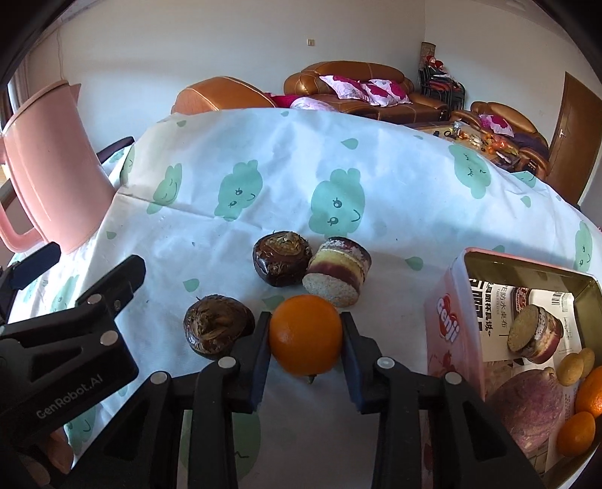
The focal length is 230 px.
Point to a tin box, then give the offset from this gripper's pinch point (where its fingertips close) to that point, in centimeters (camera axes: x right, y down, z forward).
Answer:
(451, 320), offset (7.1, -0.7, -3.5)

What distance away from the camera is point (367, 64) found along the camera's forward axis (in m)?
2.044

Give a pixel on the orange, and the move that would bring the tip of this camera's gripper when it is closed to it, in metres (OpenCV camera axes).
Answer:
(306, 339), offset (0.000, -0.003, -0.037)

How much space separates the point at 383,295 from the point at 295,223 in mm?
88

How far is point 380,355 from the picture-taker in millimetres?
80

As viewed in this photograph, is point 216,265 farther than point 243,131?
No

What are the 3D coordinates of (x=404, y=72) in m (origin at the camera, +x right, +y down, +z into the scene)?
(1.531, -2.845, 2.392)

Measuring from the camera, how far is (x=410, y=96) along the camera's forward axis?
235.1cm

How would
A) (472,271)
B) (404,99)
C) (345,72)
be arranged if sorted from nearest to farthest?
(472,271), (345,72), (404,99)

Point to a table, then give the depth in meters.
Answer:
(376, 180), 0.172 meters

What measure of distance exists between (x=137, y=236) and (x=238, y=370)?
0.188 meters

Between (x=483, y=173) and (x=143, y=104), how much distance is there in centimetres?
231.3

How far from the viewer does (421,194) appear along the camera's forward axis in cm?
16.3

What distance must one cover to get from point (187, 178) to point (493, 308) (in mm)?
297

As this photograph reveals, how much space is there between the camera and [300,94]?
1871mm

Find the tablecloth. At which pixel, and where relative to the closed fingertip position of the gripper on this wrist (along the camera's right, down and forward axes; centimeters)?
(285, 180), offset (-1.7, -10.6, 6.6)

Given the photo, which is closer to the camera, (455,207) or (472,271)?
(472,271)

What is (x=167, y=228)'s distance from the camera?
0.191m

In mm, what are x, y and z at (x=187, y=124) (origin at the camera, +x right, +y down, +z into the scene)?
(-142, -164, 221)

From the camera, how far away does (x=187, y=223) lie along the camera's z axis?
7.56 inches

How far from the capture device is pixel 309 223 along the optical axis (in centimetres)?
18.0
